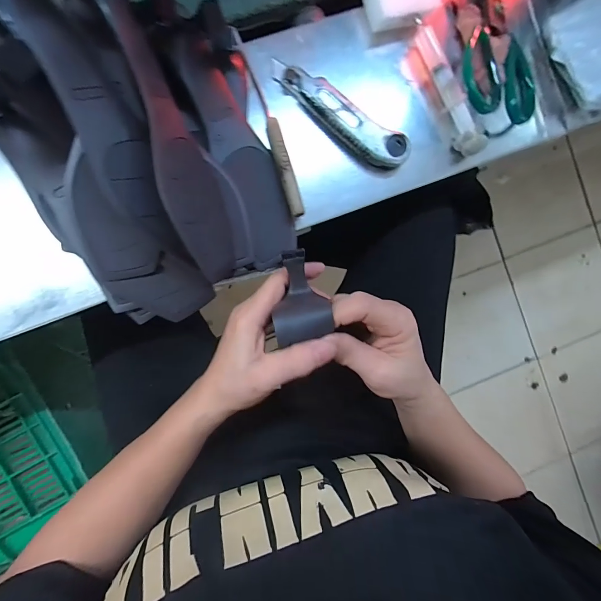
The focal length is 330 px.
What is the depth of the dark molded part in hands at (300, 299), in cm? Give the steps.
Opposite edges: (302, 249), (302, 342)
Actual size parallel to the image plane ≈ 7.5 cm
Apparent size = 342 − 249 = 93 px
Distance from the camera = focal length × actual size ÷ apparent size = 330 × 7.5 ÷ 93 = 26.6 cm
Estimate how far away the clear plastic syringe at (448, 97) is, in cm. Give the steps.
Opposite edges: (417, 29), (477, 153)
Actual size parallel to the image plane ≈ 14.7 cm
Apparent size = √((477 − 417)² + (153 − 29)²) = 138 px
Distance from the camera = focal length × actual size ÷ apparent size = 330 × 14.7 ÷ 138 = 35.2 cm
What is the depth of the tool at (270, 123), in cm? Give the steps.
Opposite edges: (242, 50), (295, 217)
Actual size parallel to the image plane ≈ 17.9 cm
Apparent size = √((295 − 242)² + (217 − 50)²) = 175 px
Distance from the camera = focal length × actual size ÷ apparent size = 330 × 17.9 ÷ 175 = 33.8 cm
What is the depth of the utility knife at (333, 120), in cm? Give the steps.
Opposite edges: (272, 65), (405, 161)
Actual size parallel to the image plane ≈ 17.0 cm
Apparent size = √((405 − 272)² + (161 − 65)²) = 164 px
Distance from the camera = focal length × actual size ÷ apparent size = 330 × 17.0 ÷ 164 = 34.2 cm
